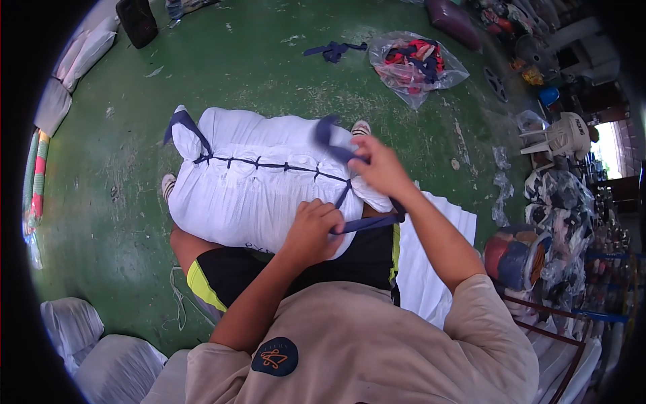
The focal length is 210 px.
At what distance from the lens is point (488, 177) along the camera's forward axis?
142.7cm

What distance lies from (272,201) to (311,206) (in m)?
0.084

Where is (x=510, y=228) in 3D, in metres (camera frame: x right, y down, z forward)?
(1.580, 0.196, 1.442)

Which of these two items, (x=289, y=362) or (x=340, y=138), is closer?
(x=289, y=362)

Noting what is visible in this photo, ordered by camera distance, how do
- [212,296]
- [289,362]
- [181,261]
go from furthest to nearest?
[181,261], [212,296], [289,362]

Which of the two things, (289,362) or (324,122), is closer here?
(289,362)

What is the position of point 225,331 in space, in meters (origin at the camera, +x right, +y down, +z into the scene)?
(-0.175, 0.188, 0.236)

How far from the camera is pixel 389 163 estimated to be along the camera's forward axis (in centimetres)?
33.7

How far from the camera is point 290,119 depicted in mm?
444

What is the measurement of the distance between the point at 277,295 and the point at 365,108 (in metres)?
1.115

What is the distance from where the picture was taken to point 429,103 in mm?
1280

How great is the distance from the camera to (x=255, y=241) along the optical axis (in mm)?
409

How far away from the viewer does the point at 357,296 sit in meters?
0.344

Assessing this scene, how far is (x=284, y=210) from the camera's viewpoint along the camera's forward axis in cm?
38.9

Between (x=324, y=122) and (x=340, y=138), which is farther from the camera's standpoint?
(x=340, y=138)

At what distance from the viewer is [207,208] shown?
0.352m

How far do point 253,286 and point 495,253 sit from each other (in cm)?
169.5

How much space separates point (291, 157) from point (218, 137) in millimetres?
180

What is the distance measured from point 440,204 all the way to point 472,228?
1.293ft

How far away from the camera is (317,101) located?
3.409ft

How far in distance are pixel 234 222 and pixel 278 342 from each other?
24.0 cm

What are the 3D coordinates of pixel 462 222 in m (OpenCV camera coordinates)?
(0.776, 0.092, 1.150)

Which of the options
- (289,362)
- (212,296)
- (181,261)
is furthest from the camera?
(181,261)
